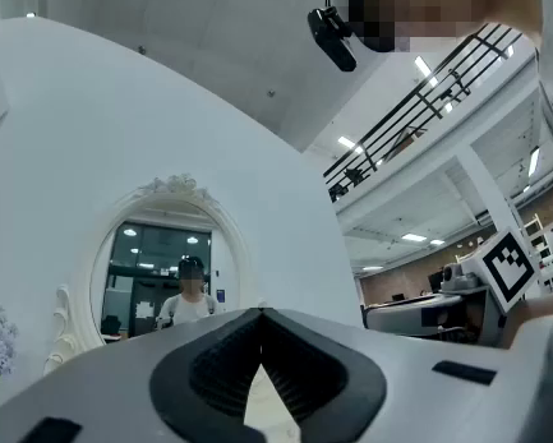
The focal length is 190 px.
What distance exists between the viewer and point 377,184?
2855 mm

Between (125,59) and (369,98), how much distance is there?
4.320 metres

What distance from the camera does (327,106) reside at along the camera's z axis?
3.769 metres

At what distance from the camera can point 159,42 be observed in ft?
7.650

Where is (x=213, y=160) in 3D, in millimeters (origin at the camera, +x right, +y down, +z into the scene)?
(-269, -266, 781)

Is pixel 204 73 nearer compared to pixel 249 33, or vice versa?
pixel 249 33

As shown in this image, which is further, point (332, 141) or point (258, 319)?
point (332, 141)

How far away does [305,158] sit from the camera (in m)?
1.286

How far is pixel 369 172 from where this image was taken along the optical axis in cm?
323.9

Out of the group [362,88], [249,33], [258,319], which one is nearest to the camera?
[258,319]

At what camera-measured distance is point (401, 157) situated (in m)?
2.505

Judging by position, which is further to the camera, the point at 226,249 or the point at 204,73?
the point at 204,73

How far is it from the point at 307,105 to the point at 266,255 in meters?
4.079

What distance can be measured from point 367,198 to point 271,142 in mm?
2507

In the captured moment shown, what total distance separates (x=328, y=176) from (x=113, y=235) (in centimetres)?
380.4

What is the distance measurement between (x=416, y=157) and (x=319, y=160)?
2.691 m

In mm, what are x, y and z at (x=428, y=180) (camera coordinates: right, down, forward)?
(2206, -558, 2402)

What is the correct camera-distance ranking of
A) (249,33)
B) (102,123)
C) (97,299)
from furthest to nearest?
(249,33) > (102,123) > (97,299)

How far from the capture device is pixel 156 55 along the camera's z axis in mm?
2515

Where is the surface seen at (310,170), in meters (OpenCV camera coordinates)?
(0.231, -0.337, 1.246)

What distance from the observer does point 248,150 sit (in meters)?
0.955

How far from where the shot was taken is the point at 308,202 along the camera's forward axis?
41.56 inches

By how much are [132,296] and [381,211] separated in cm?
347.2
